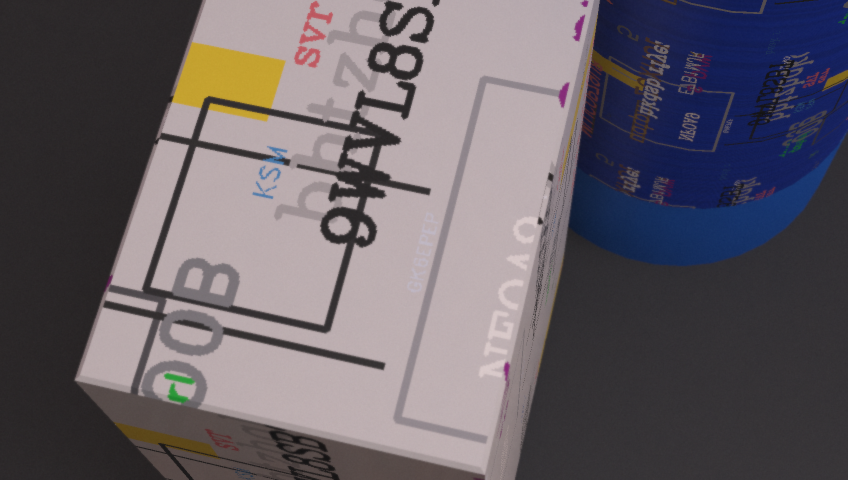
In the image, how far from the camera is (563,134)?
0.777 ft

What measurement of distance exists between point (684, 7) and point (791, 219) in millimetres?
135

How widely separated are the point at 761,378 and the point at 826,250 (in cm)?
4.1

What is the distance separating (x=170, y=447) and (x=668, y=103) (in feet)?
0.419

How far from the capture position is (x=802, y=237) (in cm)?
39.8

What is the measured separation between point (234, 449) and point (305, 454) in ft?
0.053

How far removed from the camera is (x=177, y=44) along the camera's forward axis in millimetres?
427

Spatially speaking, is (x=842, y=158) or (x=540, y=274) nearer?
(x=540, y=274)

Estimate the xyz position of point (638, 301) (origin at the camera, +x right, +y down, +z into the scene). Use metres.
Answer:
(0.057, 0.016, 0.393)

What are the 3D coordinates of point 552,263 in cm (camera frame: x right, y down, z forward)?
(2.7, 0.5, 31.5)

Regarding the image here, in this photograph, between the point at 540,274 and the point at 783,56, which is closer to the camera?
the point at 540,274

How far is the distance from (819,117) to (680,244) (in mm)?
67

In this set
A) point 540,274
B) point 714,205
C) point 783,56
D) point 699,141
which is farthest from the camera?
point 714,205

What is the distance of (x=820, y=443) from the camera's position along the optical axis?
0.378m

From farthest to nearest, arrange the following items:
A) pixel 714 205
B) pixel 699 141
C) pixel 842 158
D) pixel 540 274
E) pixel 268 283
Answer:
pixel 842 158 → pixel 714 205 → pixel 699 141 → pixel 540 274 → pixel 268 283

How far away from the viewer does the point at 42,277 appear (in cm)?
40.2

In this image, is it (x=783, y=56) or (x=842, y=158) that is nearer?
(x=783, y=56)

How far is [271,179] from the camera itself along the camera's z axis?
9.20 inches

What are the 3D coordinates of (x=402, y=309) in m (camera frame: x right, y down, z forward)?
(-0.003, 0.011, 0.225)

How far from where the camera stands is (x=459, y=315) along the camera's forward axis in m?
0.224

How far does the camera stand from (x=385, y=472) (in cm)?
23.2

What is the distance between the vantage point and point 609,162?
0.350 meters

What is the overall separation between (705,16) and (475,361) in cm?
9.3
